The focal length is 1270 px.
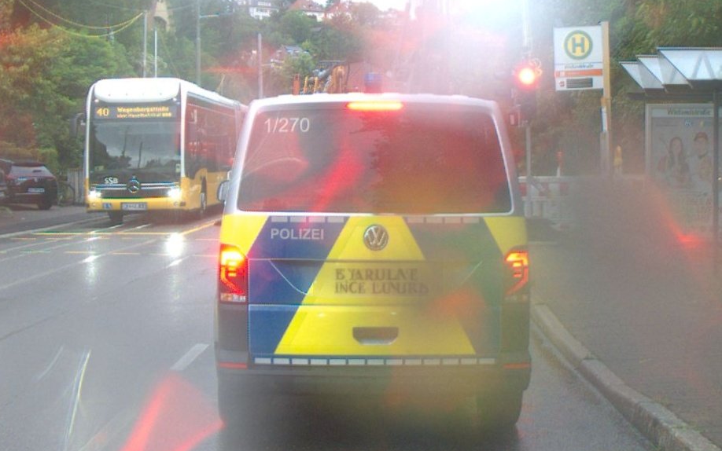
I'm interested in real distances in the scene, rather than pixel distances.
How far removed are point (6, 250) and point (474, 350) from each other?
53.8ft

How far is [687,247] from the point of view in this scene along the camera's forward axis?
69.3ft

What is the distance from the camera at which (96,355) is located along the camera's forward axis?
10.4 metres

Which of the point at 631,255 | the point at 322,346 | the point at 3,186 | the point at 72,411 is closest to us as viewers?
the point at 322,346

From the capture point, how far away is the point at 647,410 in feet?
25.2

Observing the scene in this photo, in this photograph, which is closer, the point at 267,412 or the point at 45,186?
the point at 267,412

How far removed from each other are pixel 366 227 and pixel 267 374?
0.95 metres

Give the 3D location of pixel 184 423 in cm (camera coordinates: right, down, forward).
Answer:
(-99, 105, 711)

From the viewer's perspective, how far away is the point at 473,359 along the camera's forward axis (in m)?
7.05

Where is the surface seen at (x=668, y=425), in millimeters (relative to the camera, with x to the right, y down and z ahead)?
(1777, 1099, 7401)

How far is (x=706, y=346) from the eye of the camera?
10405 mm

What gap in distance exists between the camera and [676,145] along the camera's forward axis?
1911 cm

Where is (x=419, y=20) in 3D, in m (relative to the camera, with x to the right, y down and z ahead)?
(2.67, -8.96, 57.66)

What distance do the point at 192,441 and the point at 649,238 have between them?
522 inches

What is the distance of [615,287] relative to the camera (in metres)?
15.0

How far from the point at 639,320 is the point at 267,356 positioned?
5984 mm

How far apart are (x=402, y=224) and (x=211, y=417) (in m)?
1.56

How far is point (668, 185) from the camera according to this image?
19.2 m

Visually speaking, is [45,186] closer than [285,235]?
No

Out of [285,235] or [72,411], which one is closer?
[285,235]

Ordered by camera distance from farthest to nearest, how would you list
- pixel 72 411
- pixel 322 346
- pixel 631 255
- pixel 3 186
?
pixel 3 186 → pixel 631 255 → pixel 72 411 → pixel 322 346

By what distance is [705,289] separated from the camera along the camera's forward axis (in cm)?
1411

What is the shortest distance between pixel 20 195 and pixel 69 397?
93.8 ft
